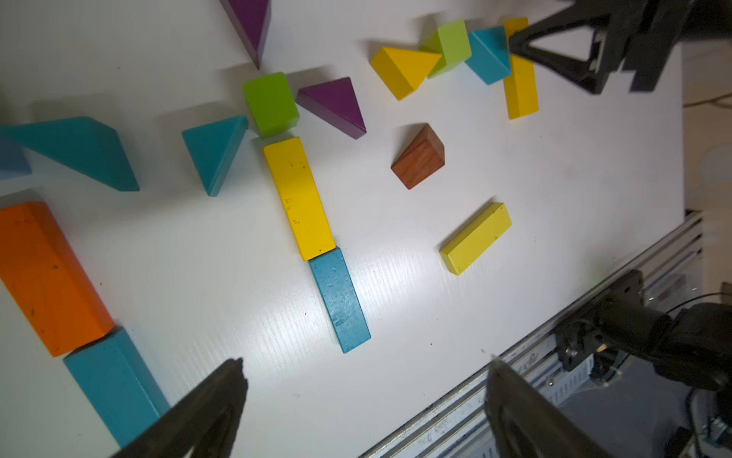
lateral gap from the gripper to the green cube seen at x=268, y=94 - 3 inches to the left
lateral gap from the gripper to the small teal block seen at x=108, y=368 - 7 inches to the left
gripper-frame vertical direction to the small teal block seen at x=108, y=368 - down
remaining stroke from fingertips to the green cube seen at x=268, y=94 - 5 inches
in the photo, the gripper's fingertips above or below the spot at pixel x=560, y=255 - below
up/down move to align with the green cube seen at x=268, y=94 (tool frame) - 3 inches up
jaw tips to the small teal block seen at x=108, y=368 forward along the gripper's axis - 2 inches
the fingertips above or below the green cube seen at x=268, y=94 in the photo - below
